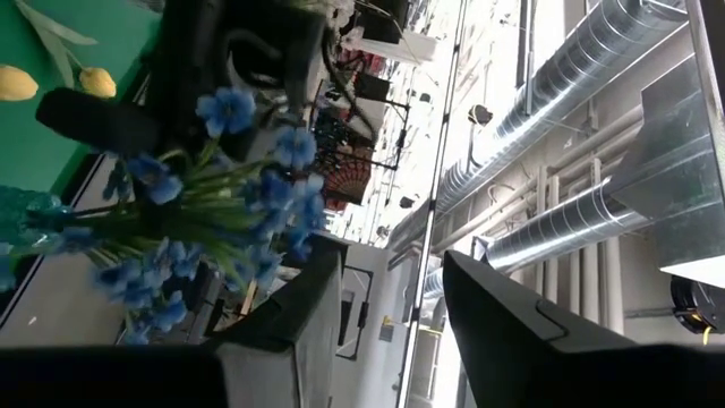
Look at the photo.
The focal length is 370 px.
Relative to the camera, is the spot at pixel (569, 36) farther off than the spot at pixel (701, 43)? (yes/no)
Yes.
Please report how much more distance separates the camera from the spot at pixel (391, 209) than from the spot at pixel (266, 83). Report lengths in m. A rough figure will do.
Roughly 4.5 m.
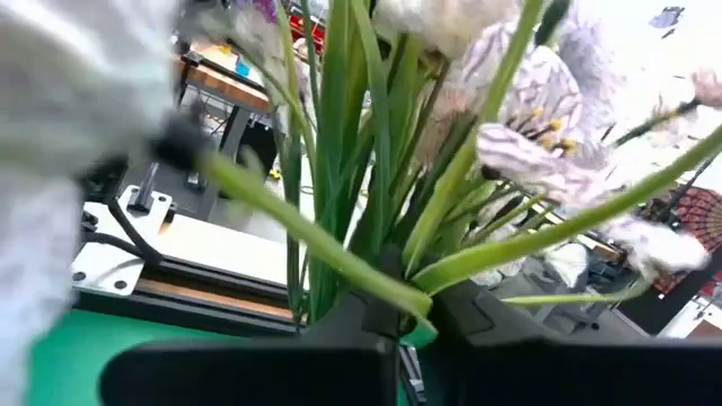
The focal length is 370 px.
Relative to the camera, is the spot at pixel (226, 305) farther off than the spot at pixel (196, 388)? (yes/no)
Yes.
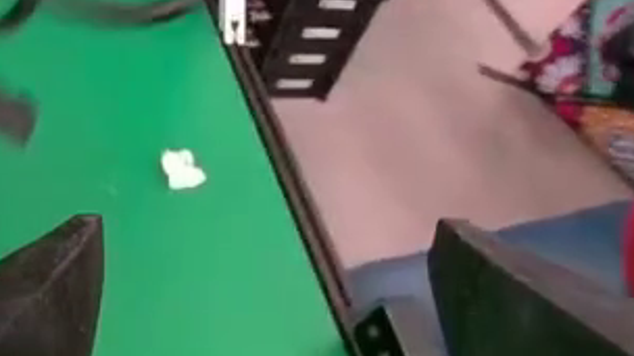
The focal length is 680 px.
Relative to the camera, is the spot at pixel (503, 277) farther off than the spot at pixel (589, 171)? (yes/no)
No.
